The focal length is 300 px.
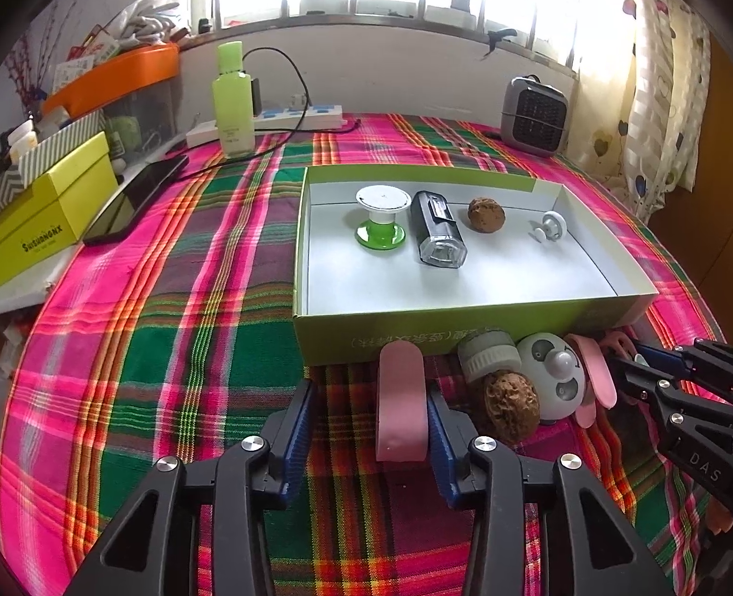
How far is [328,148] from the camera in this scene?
0.324 metres

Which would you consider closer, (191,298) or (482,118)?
(191,298)

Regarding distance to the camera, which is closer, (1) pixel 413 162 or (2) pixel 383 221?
(2) pixel 383 221

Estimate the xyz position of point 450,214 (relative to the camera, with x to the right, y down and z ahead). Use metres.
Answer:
(0.056, -0.056, 0.187)

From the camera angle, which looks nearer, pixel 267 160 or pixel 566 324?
pixel 566 324

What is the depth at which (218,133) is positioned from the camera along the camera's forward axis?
293mm

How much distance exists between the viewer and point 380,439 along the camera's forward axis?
93 mm

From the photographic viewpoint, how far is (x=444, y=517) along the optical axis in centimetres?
9.0

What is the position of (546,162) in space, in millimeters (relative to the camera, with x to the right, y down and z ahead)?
(301, -233, 394)

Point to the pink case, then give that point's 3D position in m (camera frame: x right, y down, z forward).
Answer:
(400, 401), at (0.012, 0.037, 0.101)

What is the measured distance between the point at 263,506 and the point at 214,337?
0.341ft

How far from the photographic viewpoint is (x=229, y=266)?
0.589ft

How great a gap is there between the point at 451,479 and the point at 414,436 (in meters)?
0.026

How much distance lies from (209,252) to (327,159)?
17.6 centimetres

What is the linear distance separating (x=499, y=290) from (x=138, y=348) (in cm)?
22.3

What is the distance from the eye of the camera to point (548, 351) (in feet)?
0.398

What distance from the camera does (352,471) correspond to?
0.339ft

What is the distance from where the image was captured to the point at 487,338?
12.1 centimetres
